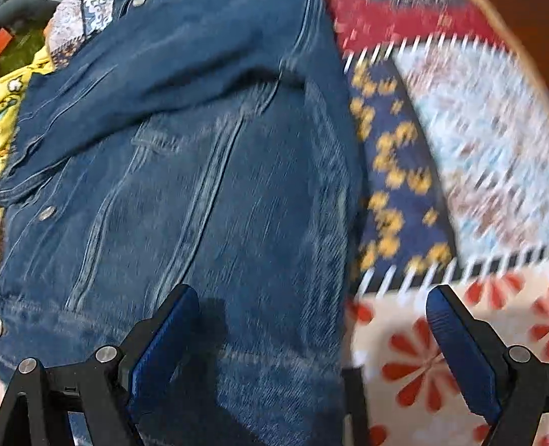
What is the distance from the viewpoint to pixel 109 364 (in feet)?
0.234

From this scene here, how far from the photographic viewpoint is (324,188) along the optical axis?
0.147m

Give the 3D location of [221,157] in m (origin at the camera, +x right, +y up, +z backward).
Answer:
(-0.030, 0.036, -0.168)

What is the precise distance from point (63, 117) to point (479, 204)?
0.347 metres

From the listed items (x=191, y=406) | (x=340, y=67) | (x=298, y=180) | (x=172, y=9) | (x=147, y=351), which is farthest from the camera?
(x=172, y=9)

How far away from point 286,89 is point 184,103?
0.252 ft

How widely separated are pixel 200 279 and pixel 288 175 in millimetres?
66

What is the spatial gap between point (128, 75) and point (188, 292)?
0.206m

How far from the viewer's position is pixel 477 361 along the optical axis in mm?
65

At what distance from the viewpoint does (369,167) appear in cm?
15.2

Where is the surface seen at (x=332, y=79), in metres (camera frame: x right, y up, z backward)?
(0.034, 0.088, -0.173)

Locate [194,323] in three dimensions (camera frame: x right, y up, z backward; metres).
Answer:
(-0.033, -0.041, -0.120)

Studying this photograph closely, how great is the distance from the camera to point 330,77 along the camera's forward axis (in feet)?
0.569

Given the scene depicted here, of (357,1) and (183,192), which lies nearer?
(183,192)

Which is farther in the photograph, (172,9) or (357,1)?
(172,9)

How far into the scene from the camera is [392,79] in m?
0.169

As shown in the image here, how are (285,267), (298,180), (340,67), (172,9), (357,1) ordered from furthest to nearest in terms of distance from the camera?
1. (172,9)
2. (357,1)
3. (340,67)
4. (298,180)
5. (285,267)

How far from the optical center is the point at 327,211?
0.462 feet

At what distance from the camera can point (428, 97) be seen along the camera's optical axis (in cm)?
15.7

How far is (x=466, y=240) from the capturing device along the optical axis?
0.125 meters

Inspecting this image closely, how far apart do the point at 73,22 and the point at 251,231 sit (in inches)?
28.44
